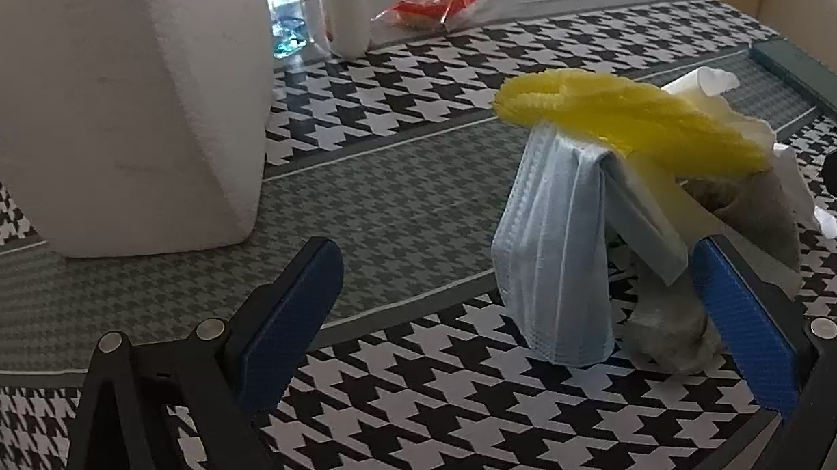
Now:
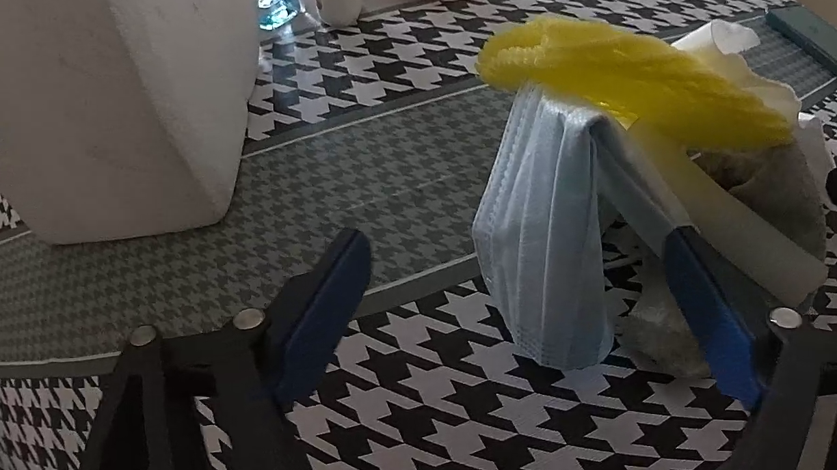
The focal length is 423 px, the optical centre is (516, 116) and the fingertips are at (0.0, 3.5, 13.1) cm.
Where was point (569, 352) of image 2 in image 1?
[579, 354]
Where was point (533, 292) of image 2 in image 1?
[549, 301]
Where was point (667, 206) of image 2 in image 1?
[661, 227]
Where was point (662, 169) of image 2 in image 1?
[657, 194]
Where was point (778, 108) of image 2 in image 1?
[755, 140]
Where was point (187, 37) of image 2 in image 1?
[220, 65]
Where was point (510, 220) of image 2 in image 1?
[529, 238]
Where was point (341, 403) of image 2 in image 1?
[371, 405]
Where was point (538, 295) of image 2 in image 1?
[553, 304]
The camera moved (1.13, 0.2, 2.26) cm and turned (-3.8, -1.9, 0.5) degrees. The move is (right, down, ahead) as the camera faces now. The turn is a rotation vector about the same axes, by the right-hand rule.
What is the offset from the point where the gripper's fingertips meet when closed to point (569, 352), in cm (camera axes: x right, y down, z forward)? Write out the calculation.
In image 1: (579, 354)
Lens distortion: too large to triangulate
Estimated depth ≈ 11.5 cm
Right of the camera ≈ 1.7 cm
Down from the camera ≈ 7.3 cm
From the fingertips = (right, down, depth) − fingertips = (1.7, 7.3, 11.5) − (0.0, 3.5, 13.1) = (1.7, 3.8, -1.6) cm
Is that point where the fingertips would close? no
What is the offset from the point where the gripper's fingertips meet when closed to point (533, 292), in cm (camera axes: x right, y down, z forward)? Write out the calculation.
In image 1: (549, 301)
Lens distortion: small
Without the rotation = (549, 301) rotated by (3.8, 1.9, -0.5) degrees = (564, 269)
Shift in x = 564 − 533 = 31 px
Pixels from centre = 564 − 516 = 48 px
Depth = (focal length × move right − pixels from centre × move ahead) ÷ shift = (423 × 1.13 − 48 × 2.26) ÷ 31 = (477.99 − 108.48) ÷ 31 = 369.51 ÷ 31 = 11.9 cm
Right of the camera ≈ 0.5 cm
Down from the camera ≈ 5.3 cm
From the fingertips = (right, down, depth) − fingertips = (0.5, 5.3, 11.9) − (0.0, 3.5, 13.1) = (0.5, 1.8, -1.2) cm
Is that point where the fingertips would close? maybe
